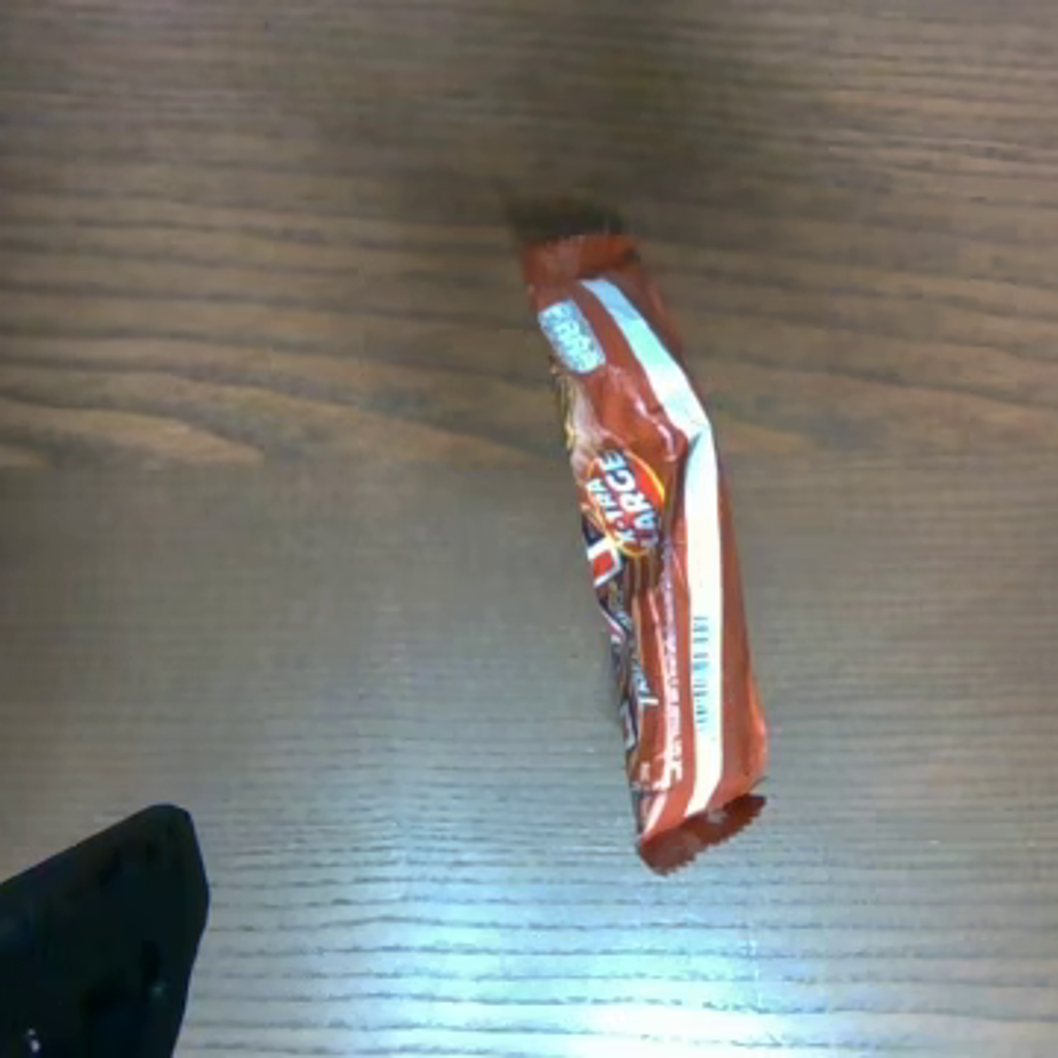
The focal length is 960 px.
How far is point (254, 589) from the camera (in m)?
0.27
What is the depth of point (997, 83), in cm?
29.9
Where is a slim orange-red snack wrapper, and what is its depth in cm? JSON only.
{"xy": [645, 456], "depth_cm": 25.7}
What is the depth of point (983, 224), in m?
0.30
